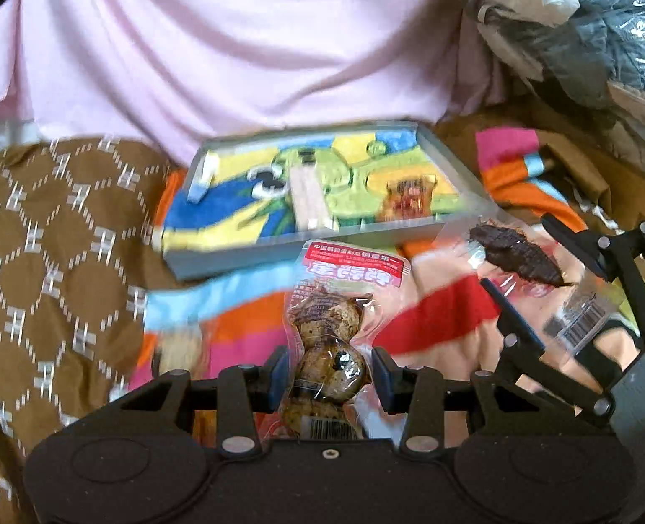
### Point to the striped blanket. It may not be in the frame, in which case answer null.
(244, 321)

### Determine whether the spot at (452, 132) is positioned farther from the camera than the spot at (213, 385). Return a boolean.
True

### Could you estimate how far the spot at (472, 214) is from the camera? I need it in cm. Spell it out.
Thirty centimetres

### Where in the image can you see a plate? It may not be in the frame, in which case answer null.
null

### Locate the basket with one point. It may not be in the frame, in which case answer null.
null

